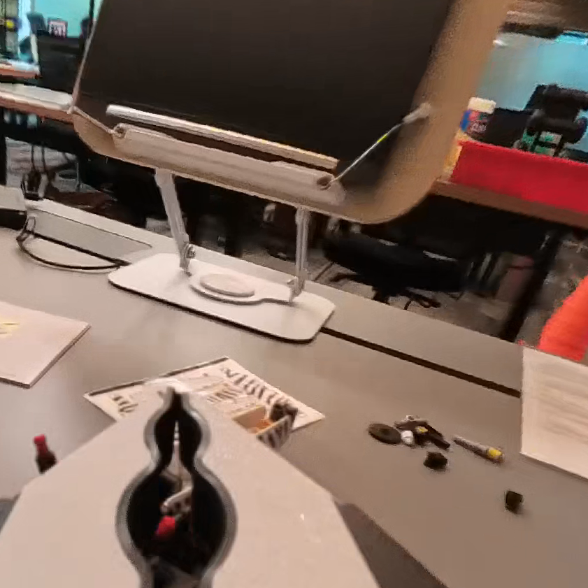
Is it the surface at (260, 278) or the surface at (171, 31) that's closer to the camera?

The surface at (171, 31).

The surface at (418, 408) is how far from the camera? Roughly is fine.

Approx. 48 centimetres.

What's the as-the-crow-flies distance from the surface at (247, 335) to the surface at (418, 408)? Roughly is fine.

Approx. 17 centimetres.

Range to the surface at (130, 166)? Roughly is fine.

Approx. 204 centimetres.

Quick one: depth of the surface at (247, 335)? Roughly is fine.

Approx. 54 centimetres.

